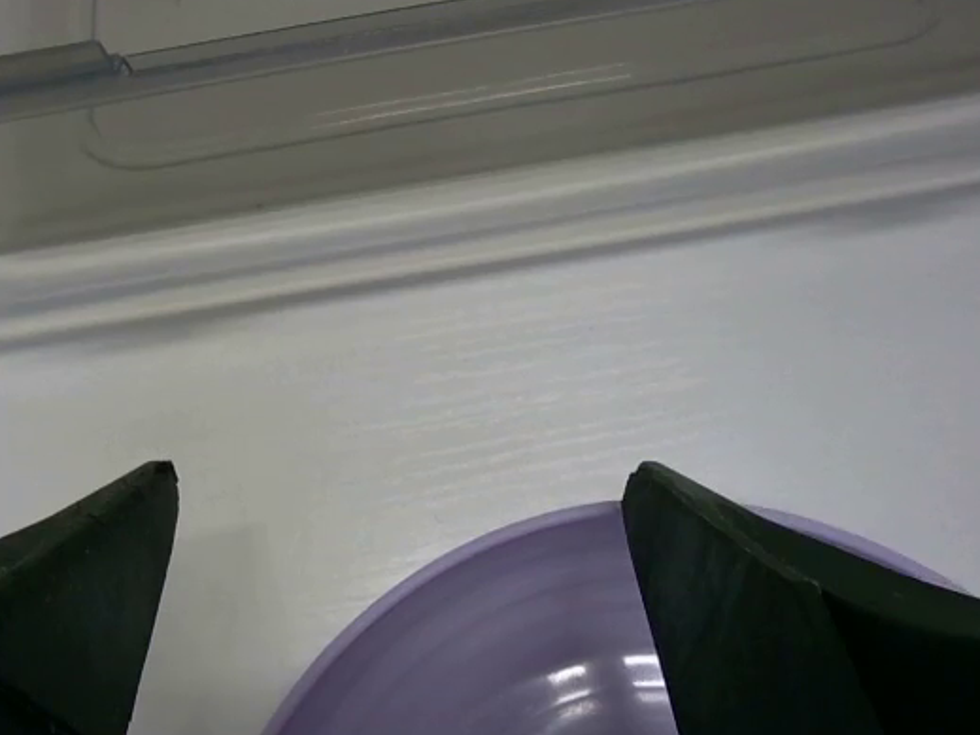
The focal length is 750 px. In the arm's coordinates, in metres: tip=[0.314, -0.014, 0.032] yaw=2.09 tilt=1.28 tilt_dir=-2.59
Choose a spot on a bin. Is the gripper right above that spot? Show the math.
Bin: at (418, 101)
Going straight down, the gripper lands at: (420, 528)
Offset right in the picture ≈ 0.005 m
Offset up in the picture ≈ 0.108 m
Picture right, in the arm's axes = (cos(yaw), sin(yaw)) = (cos(2.09), sin(2.09)) = (-0.496, 0.868)
Picture up, in the arm's axes = (-sin(yaw), cos(yaw)) = (-0.868, -0.496)
Move = offset right * picture right + offset up * picture up = 0.005 * (-0.496, 0.868) + 0.108 * (-0.868, -0.496) = (-0.096, -0.049) m
New position = tip + move = (0.314, -0.014) + (-0.096, -0.049) = (0.218, -0.063) m
Distance to move = sqrt((-0.096)^2 + (-0.049)^2) = 0.108 m
Lined up (within 0.02 m)? 0.108 >= 0.02, so no
